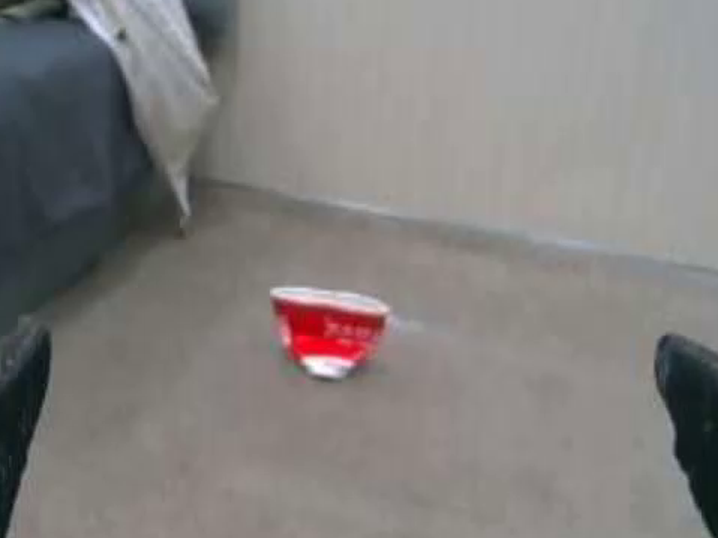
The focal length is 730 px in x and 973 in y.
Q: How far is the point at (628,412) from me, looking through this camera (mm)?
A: 1008
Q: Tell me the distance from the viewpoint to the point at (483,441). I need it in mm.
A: 898
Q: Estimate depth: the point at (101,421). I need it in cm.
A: 81.2
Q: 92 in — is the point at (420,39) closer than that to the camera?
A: yes
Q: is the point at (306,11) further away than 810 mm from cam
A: yes
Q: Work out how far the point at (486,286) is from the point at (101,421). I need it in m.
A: 0.702
